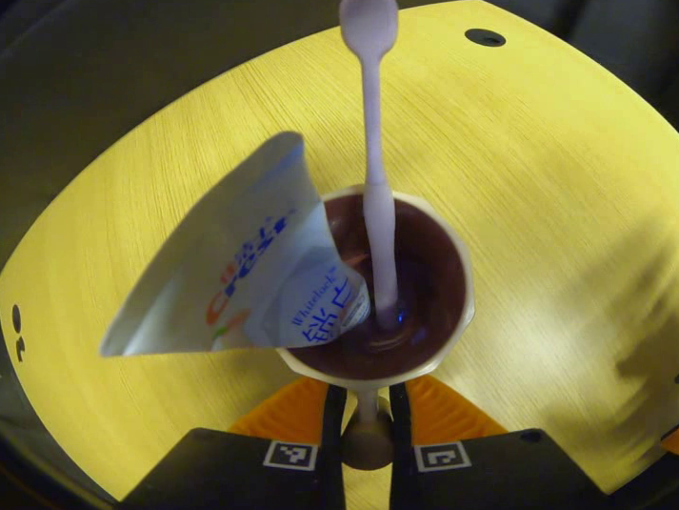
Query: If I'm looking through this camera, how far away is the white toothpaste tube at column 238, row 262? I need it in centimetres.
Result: Approximately 5.8 cm
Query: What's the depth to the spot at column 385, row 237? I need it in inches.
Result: Approximately 4.2 in
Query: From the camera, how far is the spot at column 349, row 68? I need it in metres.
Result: Approximately 0.274 m
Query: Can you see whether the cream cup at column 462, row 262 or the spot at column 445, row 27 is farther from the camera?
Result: The spot at column 445, row 27
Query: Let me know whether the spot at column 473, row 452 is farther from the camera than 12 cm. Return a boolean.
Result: False
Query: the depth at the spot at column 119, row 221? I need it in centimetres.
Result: Approximately 27.3 cm
